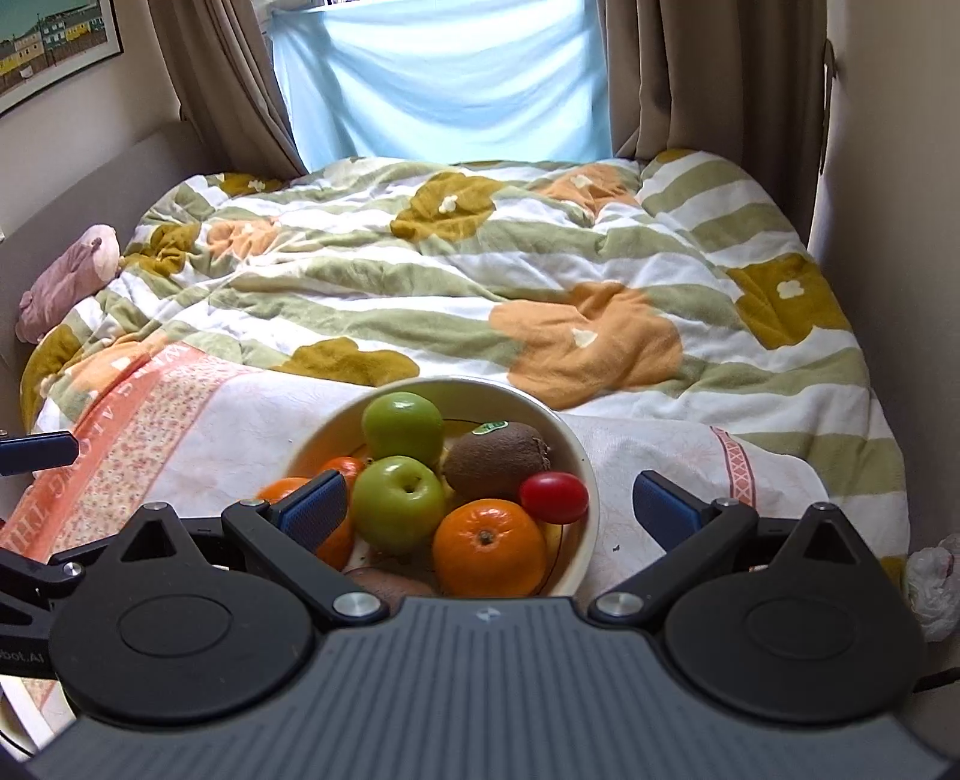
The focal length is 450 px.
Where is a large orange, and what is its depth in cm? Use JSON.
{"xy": [488, 545], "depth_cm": 20.3}
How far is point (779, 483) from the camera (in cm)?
23.9
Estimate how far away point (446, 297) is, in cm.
72.6
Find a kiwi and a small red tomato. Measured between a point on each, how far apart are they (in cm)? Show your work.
Kiwi: pixel (488, 464), depth ≈ 24.7 cm
Small red tomato: pixel (555, 497), depth ≈ 22.0 cm
Gap across the image ≈ 3.6 cm
Depth gap = 24.7 - 22.0 = 2.7 cm
Straight-line distance = sqrt(gap across the image^2 + depth gap^2) = sqrt(3.6^2 + 2.7^2) = 4.5 cm
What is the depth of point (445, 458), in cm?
29.1
